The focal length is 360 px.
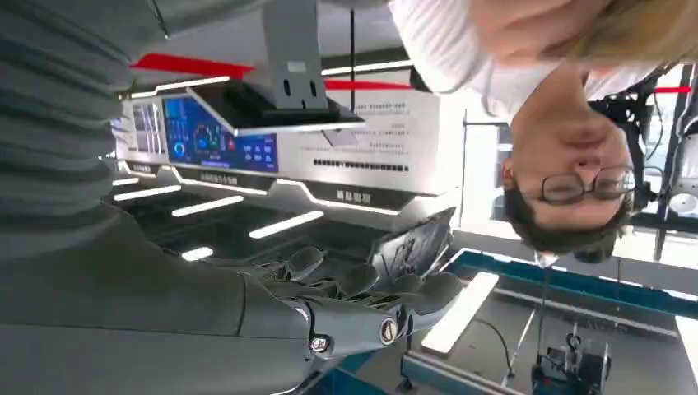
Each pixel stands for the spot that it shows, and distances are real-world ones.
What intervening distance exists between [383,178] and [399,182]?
249 mm

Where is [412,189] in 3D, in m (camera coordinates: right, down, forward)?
(0.883, -0.143, 4.995)

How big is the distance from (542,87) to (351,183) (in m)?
4.964

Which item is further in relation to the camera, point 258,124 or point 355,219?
point 355,219

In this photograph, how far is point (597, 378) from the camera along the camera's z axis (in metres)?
1.579

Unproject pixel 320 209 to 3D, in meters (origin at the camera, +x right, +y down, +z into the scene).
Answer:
(-0.485, 0.160, 5.964)

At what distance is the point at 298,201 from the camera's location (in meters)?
6.203

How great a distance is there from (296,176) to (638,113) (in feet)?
16.915

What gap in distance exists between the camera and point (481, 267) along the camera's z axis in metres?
3.632

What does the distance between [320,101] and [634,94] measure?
3.989ft

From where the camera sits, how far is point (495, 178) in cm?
513.7

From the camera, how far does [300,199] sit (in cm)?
616.0

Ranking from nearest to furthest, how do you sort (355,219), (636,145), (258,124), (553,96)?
(553,96) < (258,124) < (636,145) < (355,219)

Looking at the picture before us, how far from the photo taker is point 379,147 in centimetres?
513.5

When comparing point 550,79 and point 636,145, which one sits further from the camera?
point 636,145

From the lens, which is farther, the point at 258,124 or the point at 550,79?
the point at 258,124

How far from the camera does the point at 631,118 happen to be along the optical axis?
4.527ft

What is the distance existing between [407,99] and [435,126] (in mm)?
513

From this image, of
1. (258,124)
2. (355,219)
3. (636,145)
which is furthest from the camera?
(355,219)

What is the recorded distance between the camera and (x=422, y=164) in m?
4.856

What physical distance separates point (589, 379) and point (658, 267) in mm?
3214

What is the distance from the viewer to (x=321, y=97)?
3.707 ft

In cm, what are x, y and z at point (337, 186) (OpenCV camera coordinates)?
(-20.0, -21.5, 569.8)
